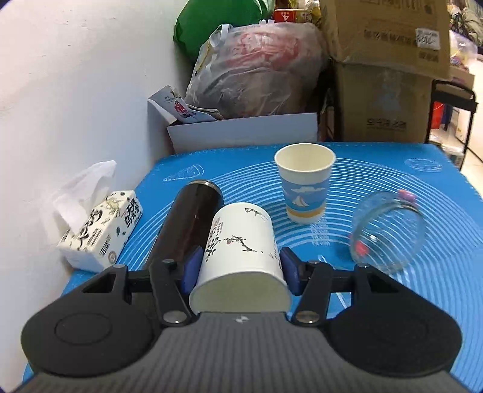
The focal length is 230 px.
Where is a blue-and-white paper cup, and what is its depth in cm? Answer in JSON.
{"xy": [305, 184], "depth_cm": 24.0}
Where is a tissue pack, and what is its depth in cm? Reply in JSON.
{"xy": [103, 230], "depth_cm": 25.6}
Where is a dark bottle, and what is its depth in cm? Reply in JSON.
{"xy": [187, 224], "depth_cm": 23.1}
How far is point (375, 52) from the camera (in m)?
0.301
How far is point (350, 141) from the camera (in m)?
0.509
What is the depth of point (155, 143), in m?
0.529
